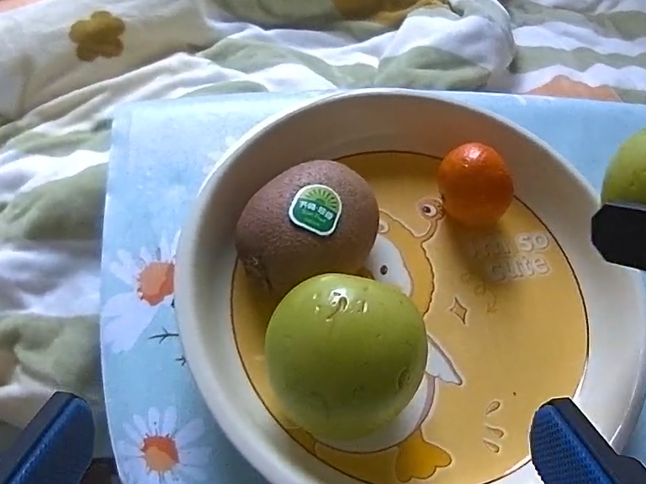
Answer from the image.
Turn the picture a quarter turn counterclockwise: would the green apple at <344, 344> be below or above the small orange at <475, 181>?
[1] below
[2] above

1

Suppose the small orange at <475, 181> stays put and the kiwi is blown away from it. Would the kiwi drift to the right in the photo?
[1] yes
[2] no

2

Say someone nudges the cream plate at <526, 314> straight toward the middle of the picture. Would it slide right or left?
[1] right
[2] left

2

